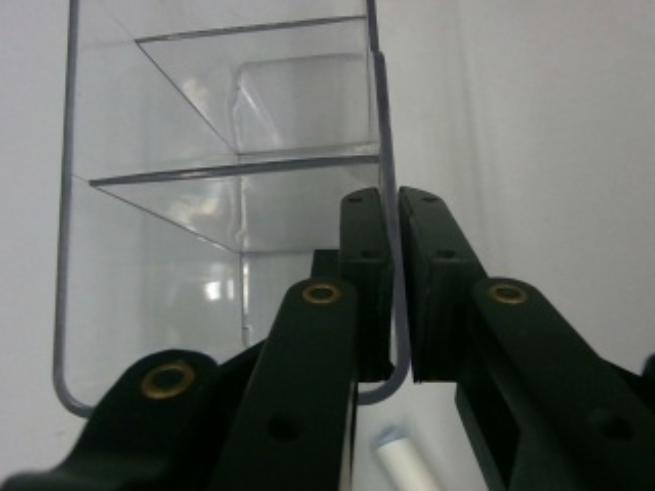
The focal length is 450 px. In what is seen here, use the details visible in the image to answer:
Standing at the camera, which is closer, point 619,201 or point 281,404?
point 281,404

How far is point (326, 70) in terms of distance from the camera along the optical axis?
19.6 centimetres

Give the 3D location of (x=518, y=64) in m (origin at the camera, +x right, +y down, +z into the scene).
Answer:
(0.082, -0.078, 0.185)

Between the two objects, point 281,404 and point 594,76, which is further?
point 594,76

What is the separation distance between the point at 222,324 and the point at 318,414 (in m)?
0.14

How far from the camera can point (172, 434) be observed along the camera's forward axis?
0.05 m

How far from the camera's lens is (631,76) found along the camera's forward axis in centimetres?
17.8

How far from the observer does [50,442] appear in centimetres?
18.5

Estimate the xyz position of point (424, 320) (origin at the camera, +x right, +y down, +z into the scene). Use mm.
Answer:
(18, 14, 80)

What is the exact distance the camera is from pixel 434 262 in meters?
0.08

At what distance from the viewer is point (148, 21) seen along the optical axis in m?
0.21

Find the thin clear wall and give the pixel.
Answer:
(76, 205)

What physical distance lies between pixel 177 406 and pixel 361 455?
0.432ft

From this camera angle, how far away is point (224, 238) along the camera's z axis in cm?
18.7

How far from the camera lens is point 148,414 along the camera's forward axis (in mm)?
57

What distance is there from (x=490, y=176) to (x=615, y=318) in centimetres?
7.4

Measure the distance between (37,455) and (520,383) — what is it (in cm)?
20.2

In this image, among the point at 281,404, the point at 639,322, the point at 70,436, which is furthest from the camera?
the point at 70,436
